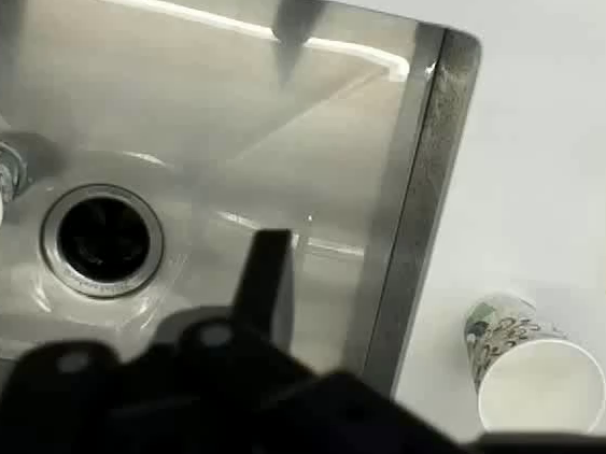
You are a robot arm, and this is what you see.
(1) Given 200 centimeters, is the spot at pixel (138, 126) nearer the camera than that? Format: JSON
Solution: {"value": true}
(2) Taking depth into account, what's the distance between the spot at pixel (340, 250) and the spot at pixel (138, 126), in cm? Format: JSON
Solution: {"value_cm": 22.8}
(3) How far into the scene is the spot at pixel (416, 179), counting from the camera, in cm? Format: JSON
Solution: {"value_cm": 71.4}
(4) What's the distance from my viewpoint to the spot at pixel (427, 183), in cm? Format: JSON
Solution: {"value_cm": 66.2}
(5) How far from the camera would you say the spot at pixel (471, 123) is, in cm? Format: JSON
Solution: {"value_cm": 58.5}
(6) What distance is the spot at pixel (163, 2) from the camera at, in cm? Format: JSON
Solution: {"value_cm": 70.5}
